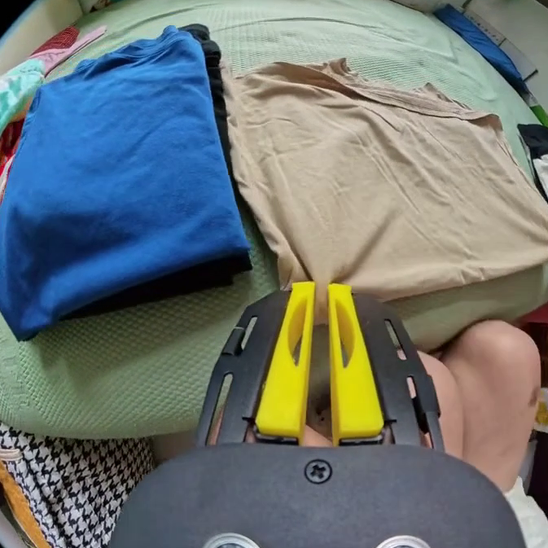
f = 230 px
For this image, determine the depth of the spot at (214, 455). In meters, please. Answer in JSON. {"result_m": 0.048}
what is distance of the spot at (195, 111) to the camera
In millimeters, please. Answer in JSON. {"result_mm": 199}
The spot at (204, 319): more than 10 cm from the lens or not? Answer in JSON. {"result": true}
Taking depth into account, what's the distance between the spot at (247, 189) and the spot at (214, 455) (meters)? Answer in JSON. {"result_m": 0.230}
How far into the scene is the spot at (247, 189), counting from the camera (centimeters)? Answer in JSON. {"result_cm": 23.4}
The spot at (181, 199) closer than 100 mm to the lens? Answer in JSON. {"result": false}
